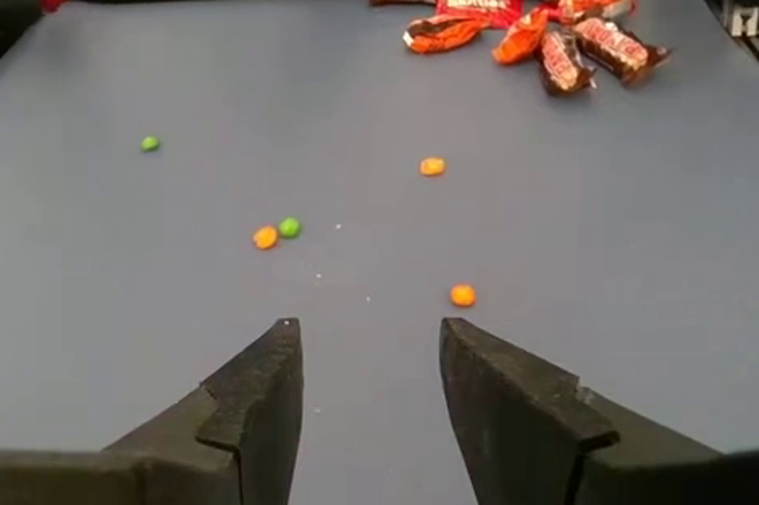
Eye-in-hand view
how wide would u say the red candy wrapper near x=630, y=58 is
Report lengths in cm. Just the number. 3.5
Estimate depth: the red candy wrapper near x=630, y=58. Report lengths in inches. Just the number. 16.6
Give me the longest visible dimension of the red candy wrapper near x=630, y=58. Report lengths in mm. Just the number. 77
